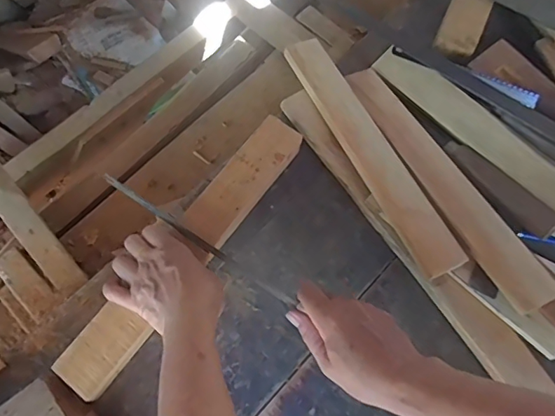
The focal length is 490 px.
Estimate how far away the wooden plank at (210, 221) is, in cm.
49.9
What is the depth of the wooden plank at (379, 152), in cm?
56.0
